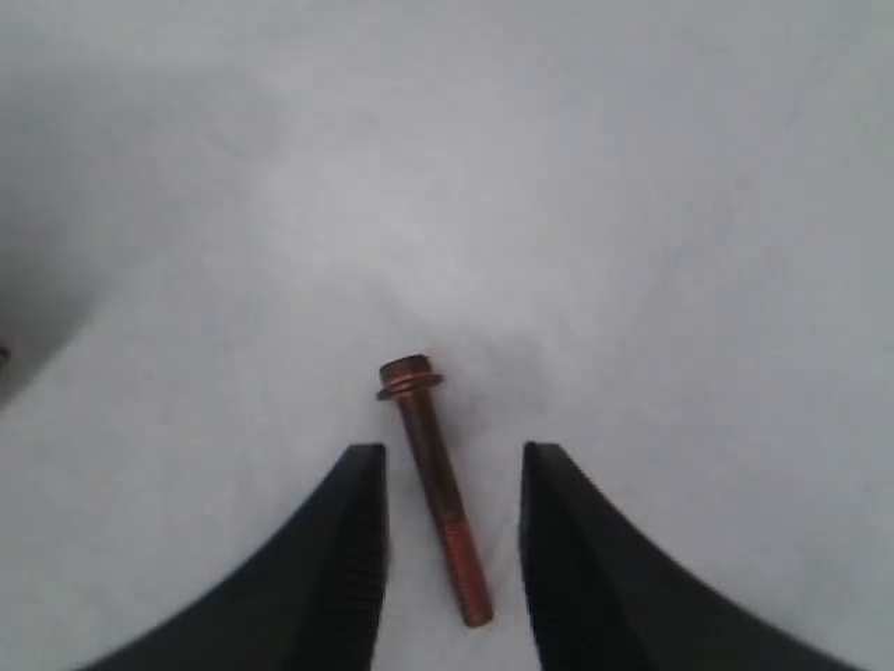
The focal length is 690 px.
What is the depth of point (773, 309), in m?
0.23
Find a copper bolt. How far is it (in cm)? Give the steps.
Position in the image: (408, 378)
Endpoints: (403, 359), (452, 584)
Apparent size = sqrt((452 - 403)^2 + (584 - 359)^2) = 230 px
True size: about 6.1 cm
Depth = focal length * true size / apparent size = 690 * 6.1 / 230 = 18.3 cm
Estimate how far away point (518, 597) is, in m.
0.19
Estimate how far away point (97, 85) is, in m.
0.20
